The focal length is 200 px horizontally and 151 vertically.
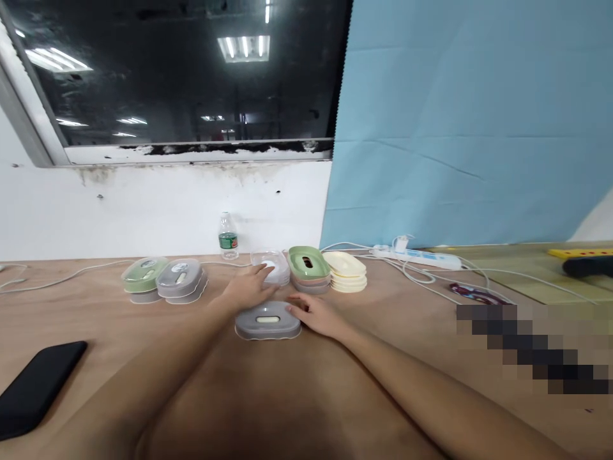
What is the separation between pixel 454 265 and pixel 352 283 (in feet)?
1.250

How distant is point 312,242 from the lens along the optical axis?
30.92 inches

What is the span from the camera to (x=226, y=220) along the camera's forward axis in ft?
2.017

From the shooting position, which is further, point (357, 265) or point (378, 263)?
point (378, 263)

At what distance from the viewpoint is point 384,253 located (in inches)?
31.83

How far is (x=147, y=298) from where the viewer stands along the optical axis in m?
0.430

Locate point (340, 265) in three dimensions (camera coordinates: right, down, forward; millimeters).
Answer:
(85, 129, 598)

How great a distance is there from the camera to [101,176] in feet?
1.580

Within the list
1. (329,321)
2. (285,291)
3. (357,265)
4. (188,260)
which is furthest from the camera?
(357,265)

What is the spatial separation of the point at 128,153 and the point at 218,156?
27.8 centimetres

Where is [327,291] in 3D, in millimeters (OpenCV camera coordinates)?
(48, 210, 556)

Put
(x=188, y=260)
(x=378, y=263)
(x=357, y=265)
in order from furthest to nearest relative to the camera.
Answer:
(x=378, y=263), (x=357, y=265), (x=188, y=260)

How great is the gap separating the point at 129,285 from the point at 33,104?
2.265ft

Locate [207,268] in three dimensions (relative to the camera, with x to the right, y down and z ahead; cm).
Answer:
(-33.8, 17.6, 63.2)

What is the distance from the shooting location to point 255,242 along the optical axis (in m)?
0.715

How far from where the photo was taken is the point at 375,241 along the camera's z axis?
0.874m

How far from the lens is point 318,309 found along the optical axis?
1.347ft

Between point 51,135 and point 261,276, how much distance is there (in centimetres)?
79.2

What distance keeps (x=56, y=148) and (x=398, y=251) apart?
116.6 centimetres

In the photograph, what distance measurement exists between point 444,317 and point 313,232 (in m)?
0.428

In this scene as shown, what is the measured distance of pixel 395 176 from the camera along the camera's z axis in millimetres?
736

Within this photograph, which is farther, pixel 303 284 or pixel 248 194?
pixel 248 194

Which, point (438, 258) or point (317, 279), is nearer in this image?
point (317, 279)
